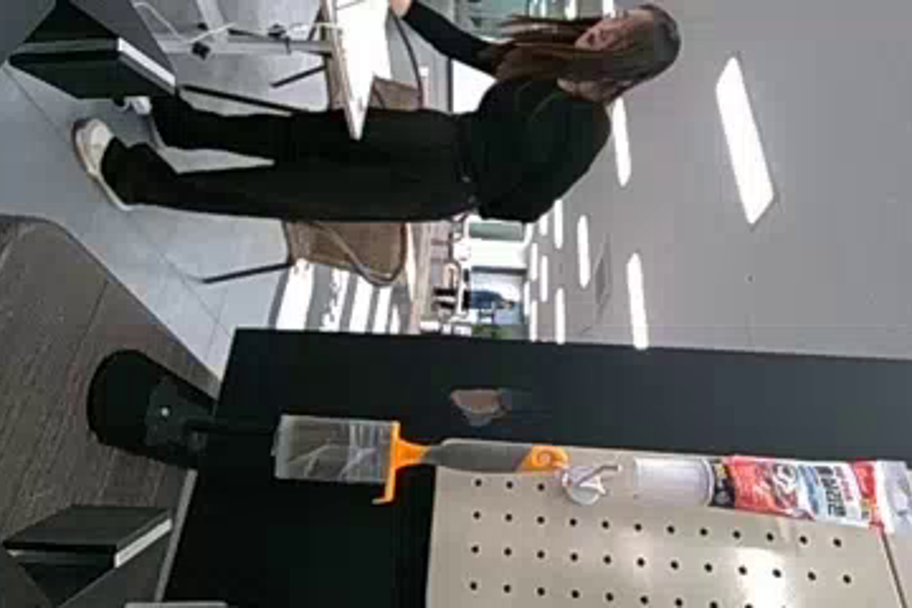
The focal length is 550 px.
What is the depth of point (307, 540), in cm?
52.5
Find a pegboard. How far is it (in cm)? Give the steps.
Location: (528, 551)
Edges: (434, 539), (877, 539)
Size in the image = 877 − 434 = 443 px
Actual size ≈ 39.7 cm
Depth = focal length × actual size ÷ size in the image = 550 × 39.7 ÷ 443 = 49.3 cm
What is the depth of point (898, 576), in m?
0.472
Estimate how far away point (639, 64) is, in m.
1.087
